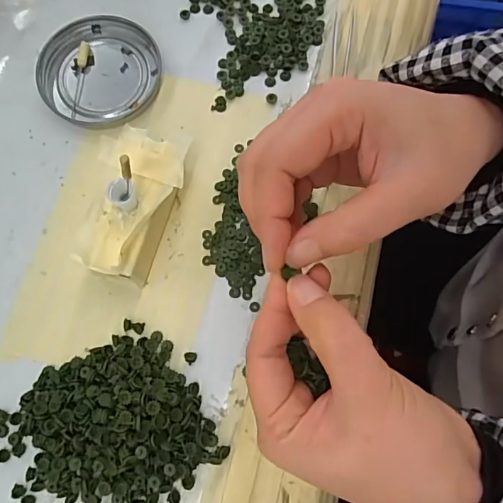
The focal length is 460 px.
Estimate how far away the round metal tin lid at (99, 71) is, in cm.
30.5
